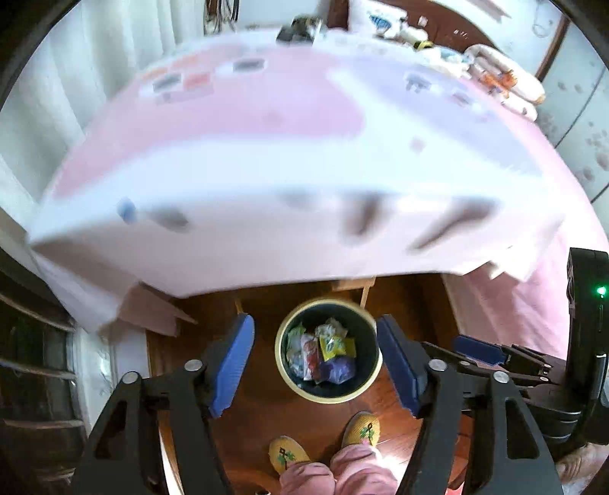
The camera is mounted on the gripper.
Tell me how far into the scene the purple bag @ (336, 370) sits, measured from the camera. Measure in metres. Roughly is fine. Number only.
0.55
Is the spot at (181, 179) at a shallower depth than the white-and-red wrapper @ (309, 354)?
Yes.
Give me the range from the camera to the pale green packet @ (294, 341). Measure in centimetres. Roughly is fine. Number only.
61
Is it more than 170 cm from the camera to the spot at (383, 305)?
No.
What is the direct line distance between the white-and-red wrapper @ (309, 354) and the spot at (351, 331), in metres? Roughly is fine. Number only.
0.13
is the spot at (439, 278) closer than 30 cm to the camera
No.
